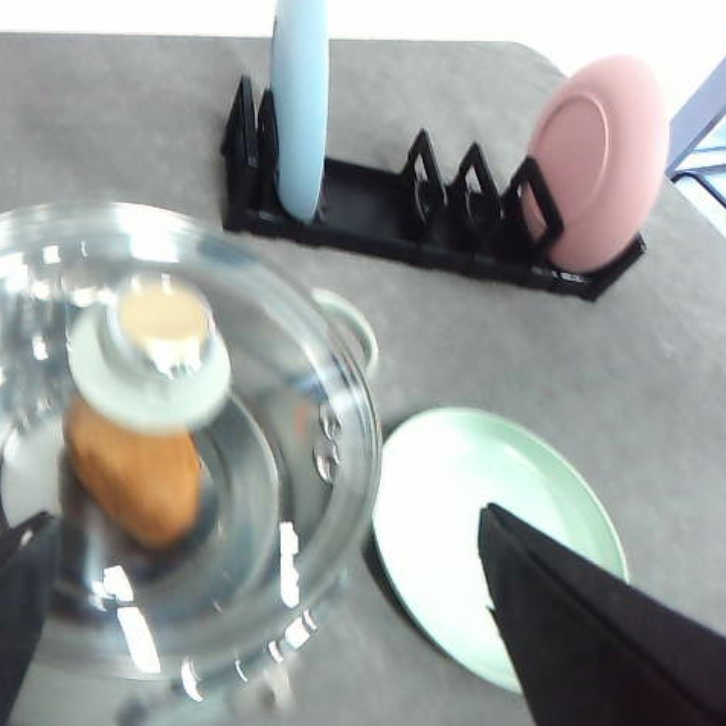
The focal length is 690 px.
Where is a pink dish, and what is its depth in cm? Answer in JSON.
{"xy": [598, 162], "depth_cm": 61.5}
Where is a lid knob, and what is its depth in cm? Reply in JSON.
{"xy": [147, 359], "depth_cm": 27.9}
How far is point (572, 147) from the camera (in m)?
0.656
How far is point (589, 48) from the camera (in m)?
1.157
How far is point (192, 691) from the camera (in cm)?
28.1
